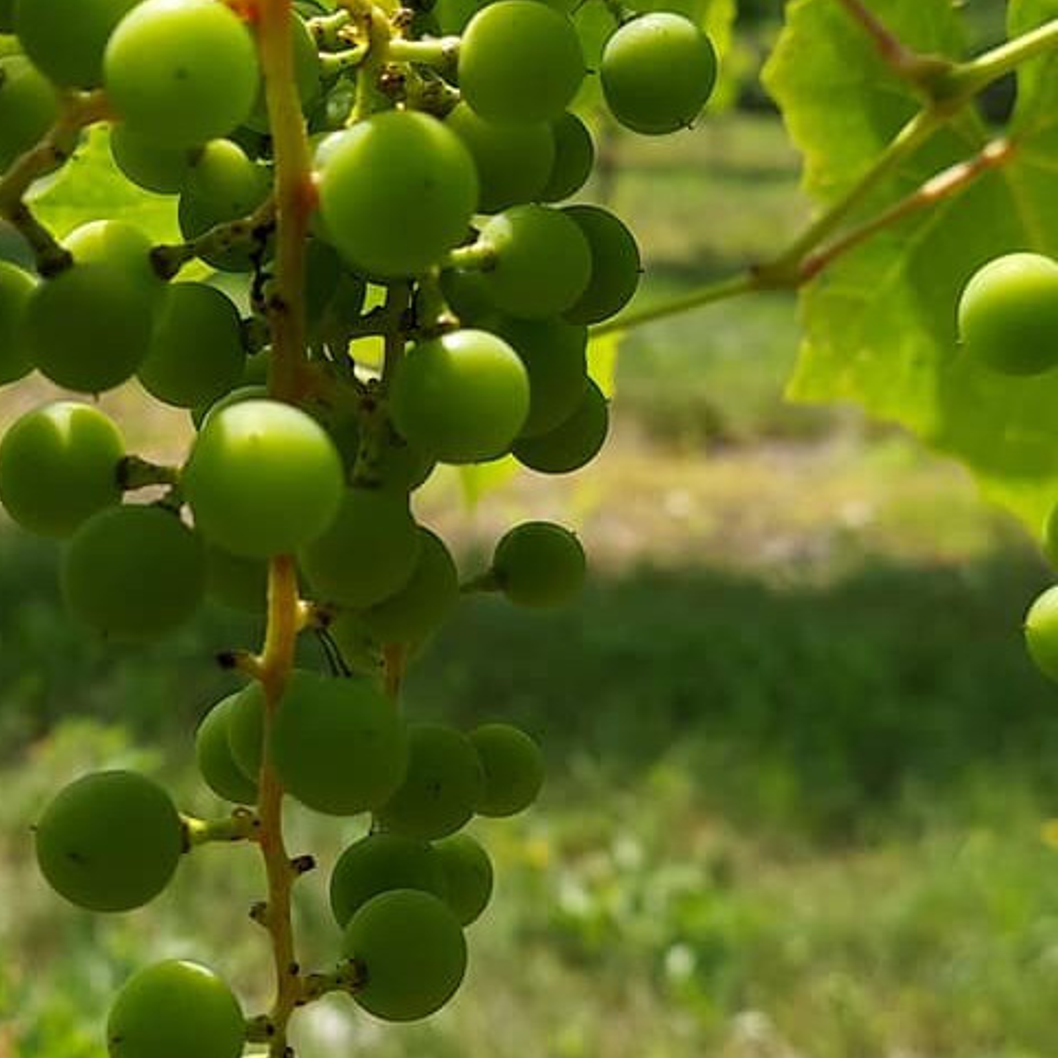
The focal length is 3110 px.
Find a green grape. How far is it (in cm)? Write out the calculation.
Pixel: (397, 194)
Endpoints: (372, 276), (421, 113)
Apparent size = √((421 − 372)² + (276 − 113)²) = 170 px
Physical size ≈ 1.3 cm
Depth = focal length × physical size / apparent size = 3110 × 1.3 / 170 = 23.8 cm
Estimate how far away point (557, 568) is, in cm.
29.7
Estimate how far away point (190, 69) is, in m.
0.24
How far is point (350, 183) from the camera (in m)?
0.24
